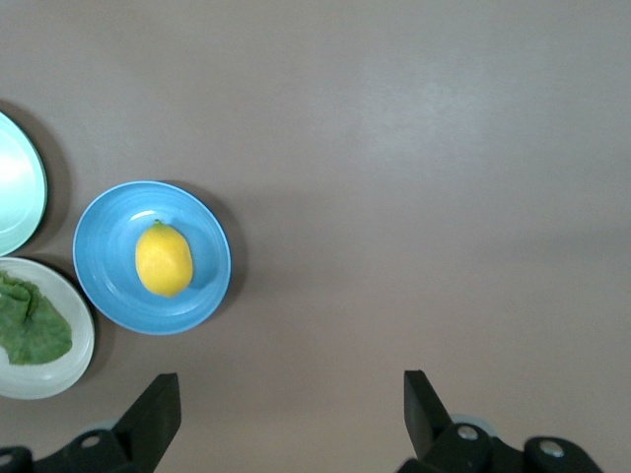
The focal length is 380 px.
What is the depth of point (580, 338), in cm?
49.7
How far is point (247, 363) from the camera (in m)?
0.52
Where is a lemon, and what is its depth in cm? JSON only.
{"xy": [164, 259], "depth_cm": 42.1}
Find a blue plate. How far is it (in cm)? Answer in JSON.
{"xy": [108, 290], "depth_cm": 47.7}
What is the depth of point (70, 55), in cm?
43.6
